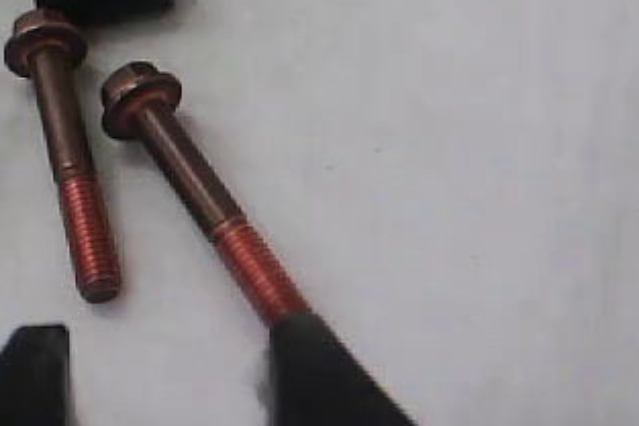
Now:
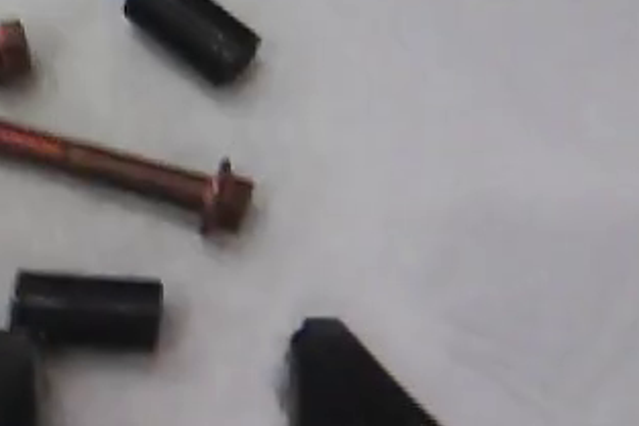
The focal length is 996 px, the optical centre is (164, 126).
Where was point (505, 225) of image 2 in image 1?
out of view
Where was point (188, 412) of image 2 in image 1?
[218, 47]
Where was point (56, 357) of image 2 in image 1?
[87, 40]
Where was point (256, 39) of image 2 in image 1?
out of view
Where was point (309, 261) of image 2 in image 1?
out of view
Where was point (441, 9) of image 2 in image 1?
out of view
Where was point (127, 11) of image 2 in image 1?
out of view
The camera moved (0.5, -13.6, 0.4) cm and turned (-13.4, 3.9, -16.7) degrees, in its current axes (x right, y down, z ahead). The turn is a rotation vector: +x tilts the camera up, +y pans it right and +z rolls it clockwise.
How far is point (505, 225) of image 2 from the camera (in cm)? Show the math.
Same point in image 1: out of view, so can't triangulate
Depth ≈ 24.8 cm
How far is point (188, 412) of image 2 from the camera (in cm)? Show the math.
Same point in image 1: (218, 47)
Lens distortion: small
Without the rotation = (218, 47) rotated by (13.4, -3.9, 16.7) degrees = (208, -182)
Shift in y = -182 - 412 = -594 px
Pixels from centre = -182 - 126 = -308 px
Depth = (focal length · move down - pixels from centre · move ahead) / shift = (996 · (-13.6) - (-308) · 0.4) / (-594) = (-13545.6 - (-123.2)) / (-594) = -13422.4 / (-594) = 22.6 cm
